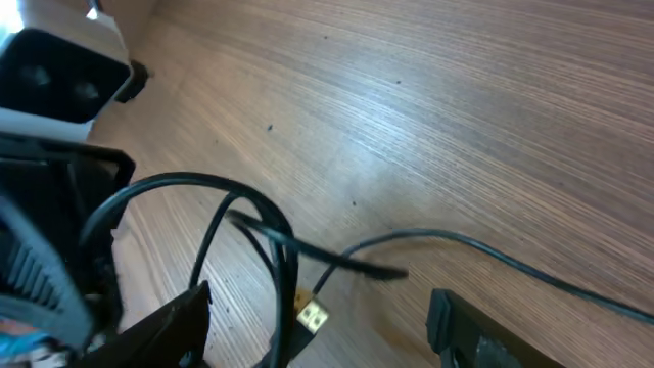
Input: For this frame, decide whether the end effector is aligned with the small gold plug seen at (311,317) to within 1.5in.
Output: No
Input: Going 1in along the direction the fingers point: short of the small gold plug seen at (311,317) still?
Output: Yes
